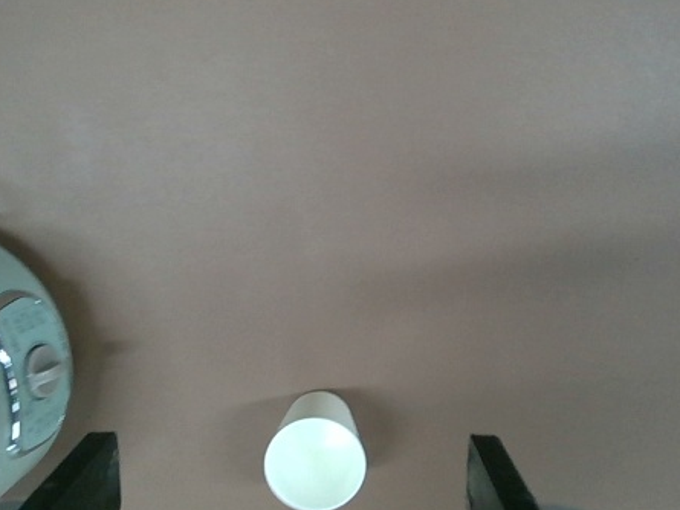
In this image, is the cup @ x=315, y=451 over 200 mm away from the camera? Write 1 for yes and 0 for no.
1
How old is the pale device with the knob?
Can't tell from the photo.
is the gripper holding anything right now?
No, it doesn't appear to be.
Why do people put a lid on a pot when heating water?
It traps heat and steam, so the water boils faster.
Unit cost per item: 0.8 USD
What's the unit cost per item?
0.8 USD
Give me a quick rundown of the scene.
A plain brownish surface fills most of the view, with a white cup near the bottom centre. A pale rounded device with a knob is cut off at the left edge. Two dark gripper fingers poke in at the bottom.
